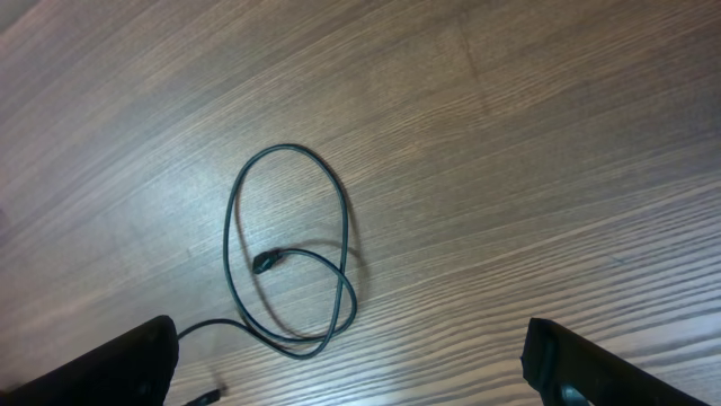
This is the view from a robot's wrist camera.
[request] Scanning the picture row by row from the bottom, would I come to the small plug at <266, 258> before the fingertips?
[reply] No.
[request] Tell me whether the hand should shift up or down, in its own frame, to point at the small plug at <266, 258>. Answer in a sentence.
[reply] Go down.
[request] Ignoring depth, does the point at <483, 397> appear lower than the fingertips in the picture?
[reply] Yes.
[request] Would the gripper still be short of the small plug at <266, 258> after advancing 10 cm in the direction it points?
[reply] Yes
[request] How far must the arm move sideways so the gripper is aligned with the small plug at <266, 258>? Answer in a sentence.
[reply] It's 10 cm to the left.
